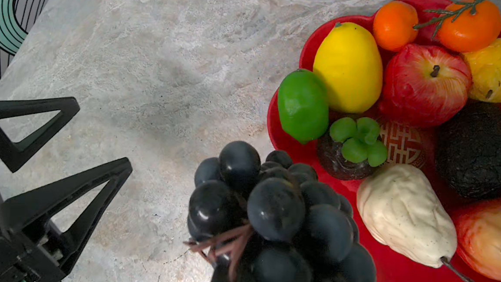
**Question:** Starting at the apple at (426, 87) and applying the offset to the lemon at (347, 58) twice, on which side of the lemon do you land, right or left?
**Answer:** Left.

**Question:** Exchanging the avocado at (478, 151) with the lemon, does the lemon travel toward the image's left or right side?
**Answer:** Right.

**Question:** If the picture were flipped upside down, would the lemon be above the avocado?
**Answer:** No.

**Question:** Relative to the avocado, is steering to the left a move toward or away from it?
**Answer:** Away from.

**Question:** In a top-to-bottom list of what's in the photo, would the apple be placed after the avocado?
**Answer:** No.

